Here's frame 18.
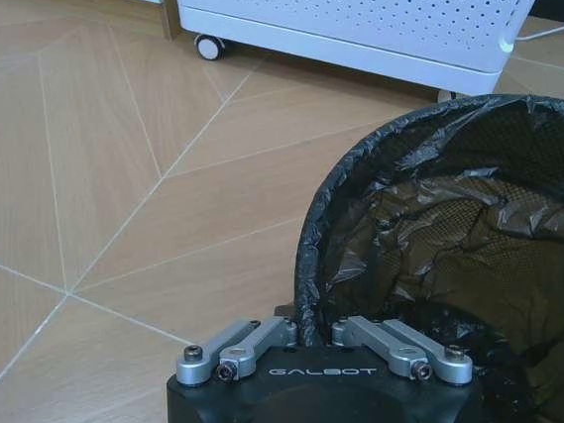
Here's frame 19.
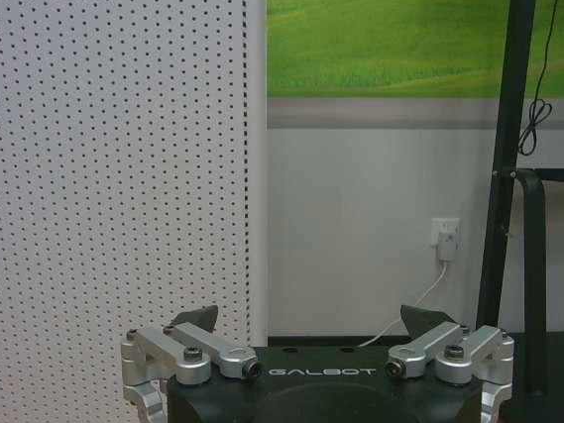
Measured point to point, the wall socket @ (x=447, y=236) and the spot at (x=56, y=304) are 986 mm apart.
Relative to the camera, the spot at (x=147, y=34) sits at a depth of 557 mm.
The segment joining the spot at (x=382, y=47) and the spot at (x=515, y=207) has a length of 607 mm.
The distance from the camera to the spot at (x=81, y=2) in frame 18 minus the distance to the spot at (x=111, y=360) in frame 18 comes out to 500 mm.
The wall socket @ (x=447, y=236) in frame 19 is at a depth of 1125 mm.
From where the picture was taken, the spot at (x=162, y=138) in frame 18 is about 622 mm away.
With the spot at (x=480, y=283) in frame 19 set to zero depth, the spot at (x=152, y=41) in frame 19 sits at -507 mm.
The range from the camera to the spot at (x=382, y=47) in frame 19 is 1060 mm.
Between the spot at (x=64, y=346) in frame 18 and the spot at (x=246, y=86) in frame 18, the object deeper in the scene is the spot at (x=246, y=86) in frame 18.
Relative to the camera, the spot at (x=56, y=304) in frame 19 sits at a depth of 621 mm.
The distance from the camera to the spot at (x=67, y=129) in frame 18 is 629 mm.
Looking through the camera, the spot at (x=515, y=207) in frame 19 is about 1129 mm away.
